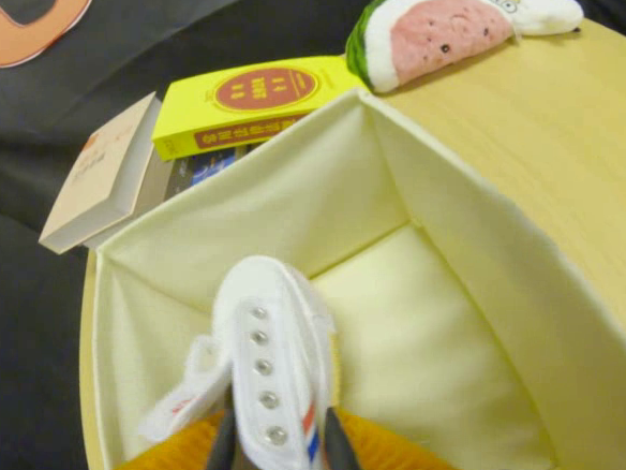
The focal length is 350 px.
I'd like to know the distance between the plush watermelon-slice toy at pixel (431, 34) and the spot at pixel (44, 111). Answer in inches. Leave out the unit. 28.2
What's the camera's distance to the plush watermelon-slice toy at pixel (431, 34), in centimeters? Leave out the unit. 35.5
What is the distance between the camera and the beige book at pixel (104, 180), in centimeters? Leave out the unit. 36.7
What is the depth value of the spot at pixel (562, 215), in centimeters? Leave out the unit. 24.7
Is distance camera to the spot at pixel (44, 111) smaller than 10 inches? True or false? False.
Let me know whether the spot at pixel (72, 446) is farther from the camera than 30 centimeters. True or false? True.
